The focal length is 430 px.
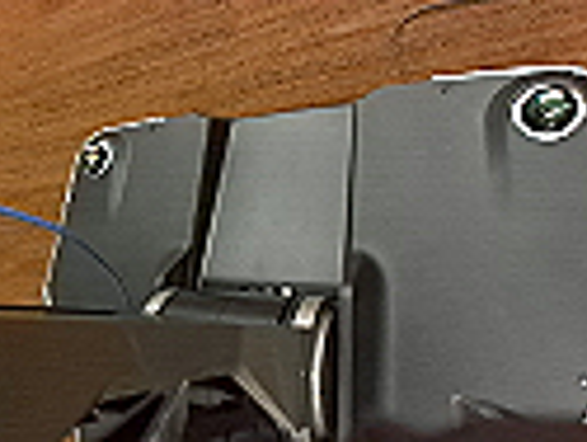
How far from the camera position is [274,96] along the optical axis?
0.793 m

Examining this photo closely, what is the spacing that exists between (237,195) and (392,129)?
200 mm

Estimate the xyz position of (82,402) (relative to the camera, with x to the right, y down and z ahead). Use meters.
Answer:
(-0.085, 0.073, 0.163)

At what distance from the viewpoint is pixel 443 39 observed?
2.367 ft

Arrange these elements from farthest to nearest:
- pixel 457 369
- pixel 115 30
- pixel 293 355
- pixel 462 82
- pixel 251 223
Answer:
pixel 115 30 > pixel 251 223 > pixel 462 82 > pixel 457 369 > pixel 293 355

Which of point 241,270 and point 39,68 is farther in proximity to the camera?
point 39,68

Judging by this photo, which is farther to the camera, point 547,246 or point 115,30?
point 115,30

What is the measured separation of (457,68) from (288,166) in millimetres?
368

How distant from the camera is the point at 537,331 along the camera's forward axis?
38.1cm

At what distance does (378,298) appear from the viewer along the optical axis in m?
0.409

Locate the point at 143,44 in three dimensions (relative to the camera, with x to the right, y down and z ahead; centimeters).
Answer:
(-33.4, -39.3, 91.8)

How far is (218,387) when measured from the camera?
0.266 meters

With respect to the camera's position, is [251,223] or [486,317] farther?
[251,223]

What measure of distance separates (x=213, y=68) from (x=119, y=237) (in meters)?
0.460

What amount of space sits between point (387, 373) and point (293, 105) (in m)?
0.525

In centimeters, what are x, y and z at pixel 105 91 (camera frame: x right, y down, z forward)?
(-42.7, -29.4, 93.0)

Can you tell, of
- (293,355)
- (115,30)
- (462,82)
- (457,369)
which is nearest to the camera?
(293,355)

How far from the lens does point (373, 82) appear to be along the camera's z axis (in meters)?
0.744

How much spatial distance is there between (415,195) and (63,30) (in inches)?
39.77

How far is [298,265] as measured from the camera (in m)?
0.468

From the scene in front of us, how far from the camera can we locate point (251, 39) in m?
0.830

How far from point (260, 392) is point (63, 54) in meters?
1.046

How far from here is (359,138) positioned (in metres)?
0.463
